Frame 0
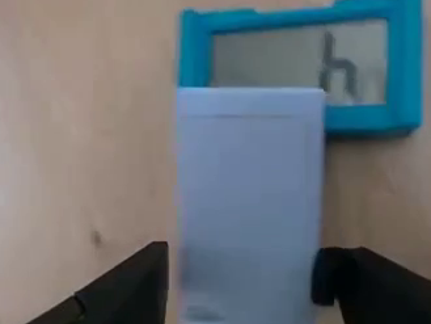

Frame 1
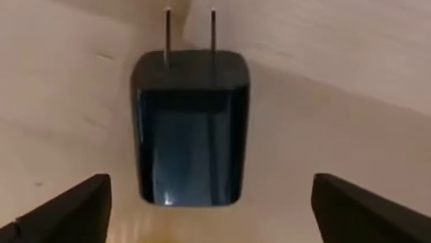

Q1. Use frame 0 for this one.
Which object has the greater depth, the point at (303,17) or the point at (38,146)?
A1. the point at (38,146)

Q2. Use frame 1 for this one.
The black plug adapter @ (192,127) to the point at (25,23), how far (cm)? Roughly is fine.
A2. 6 cm

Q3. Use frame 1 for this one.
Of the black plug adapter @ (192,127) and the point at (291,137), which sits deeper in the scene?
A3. the point at (291,137)

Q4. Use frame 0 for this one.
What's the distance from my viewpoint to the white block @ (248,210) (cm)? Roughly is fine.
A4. 10 cm

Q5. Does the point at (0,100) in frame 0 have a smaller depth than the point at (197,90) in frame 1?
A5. nope

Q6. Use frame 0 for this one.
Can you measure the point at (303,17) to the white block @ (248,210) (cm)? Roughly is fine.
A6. 5 cm

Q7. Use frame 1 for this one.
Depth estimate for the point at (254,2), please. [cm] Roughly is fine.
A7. 11 cm

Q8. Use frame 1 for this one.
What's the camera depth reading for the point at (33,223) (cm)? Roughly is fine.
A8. 7 cm

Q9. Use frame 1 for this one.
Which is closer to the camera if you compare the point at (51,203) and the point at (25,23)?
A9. the point at (51,203)

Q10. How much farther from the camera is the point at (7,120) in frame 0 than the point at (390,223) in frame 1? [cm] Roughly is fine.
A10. 8 cm

